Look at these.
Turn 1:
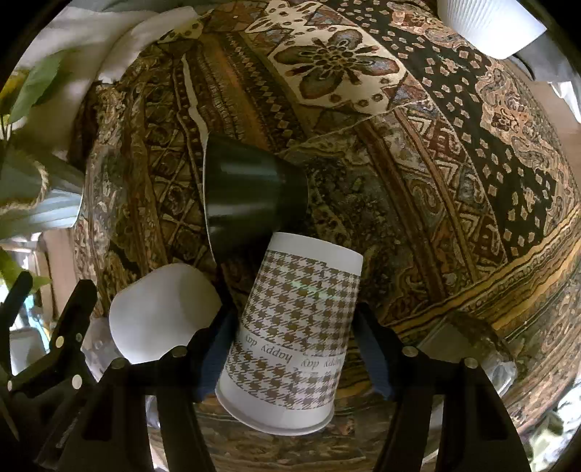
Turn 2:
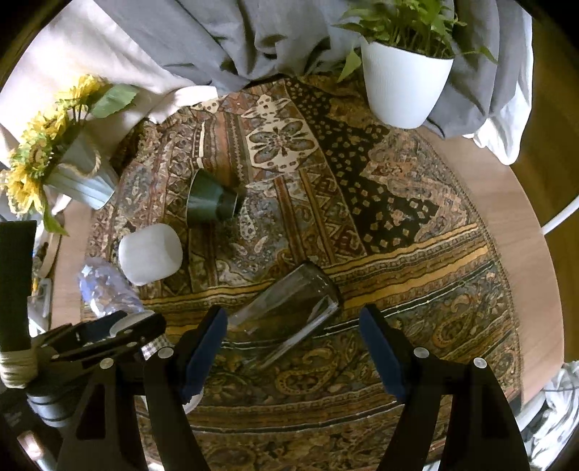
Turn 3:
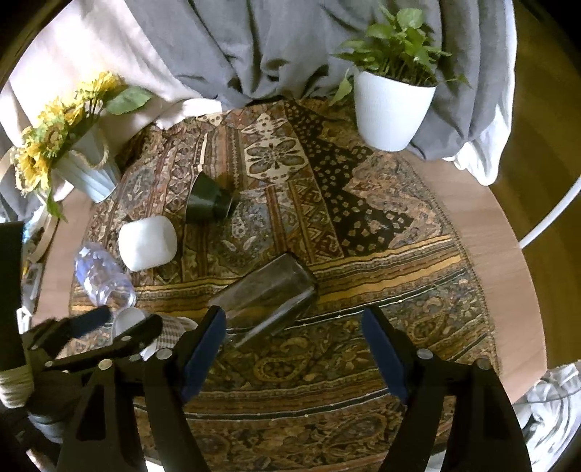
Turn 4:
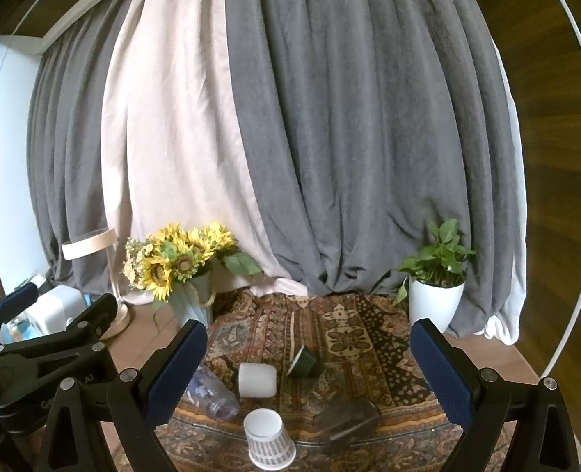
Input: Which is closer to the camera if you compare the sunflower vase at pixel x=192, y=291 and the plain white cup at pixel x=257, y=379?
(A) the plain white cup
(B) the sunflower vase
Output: (A) the plain white cup
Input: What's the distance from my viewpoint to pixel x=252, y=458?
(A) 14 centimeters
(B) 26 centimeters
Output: (B) 26 centimeters
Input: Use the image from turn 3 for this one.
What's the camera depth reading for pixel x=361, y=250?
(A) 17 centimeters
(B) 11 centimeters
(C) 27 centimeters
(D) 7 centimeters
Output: (C) 27 centimeters
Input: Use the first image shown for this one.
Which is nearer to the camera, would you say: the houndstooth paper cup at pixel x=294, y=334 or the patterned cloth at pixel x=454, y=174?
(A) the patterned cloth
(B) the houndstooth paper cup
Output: (B) the houndstooth paper cup
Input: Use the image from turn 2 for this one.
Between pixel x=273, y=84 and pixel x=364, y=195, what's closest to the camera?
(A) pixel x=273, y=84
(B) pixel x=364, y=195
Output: (B) pixel x=364, y=195
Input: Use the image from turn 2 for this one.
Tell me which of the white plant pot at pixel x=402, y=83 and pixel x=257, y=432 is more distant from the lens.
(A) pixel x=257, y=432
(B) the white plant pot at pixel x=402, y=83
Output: (B) the white plant pot at pixel x=402, y=83
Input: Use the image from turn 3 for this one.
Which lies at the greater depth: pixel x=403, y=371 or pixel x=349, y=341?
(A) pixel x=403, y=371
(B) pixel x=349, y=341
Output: (B) pixel x=349, y=341
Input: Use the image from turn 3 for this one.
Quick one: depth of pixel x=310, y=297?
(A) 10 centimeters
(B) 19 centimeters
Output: (B) 19 centimeters
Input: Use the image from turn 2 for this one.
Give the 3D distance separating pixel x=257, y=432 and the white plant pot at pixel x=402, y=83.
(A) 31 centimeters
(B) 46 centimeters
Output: (B) 46 centimeters
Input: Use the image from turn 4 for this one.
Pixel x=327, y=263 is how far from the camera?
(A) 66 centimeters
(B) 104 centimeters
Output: (A) 66 centimeters
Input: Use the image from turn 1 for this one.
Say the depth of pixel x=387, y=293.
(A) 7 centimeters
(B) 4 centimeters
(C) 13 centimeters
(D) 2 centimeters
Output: (C) 13 centimeters
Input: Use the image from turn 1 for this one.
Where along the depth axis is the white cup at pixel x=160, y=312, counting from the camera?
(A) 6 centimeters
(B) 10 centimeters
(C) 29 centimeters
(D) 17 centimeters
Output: (B) 10 centimeters
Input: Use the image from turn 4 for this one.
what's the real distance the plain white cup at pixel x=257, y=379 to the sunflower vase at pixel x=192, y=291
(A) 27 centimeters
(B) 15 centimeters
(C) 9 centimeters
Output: (A) 27 centimeters
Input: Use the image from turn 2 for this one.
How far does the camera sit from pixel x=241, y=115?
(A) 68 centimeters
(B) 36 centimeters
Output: (B) 36 centimeters
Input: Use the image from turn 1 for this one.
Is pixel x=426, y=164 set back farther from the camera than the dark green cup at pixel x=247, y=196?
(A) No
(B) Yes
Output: (B) Yes
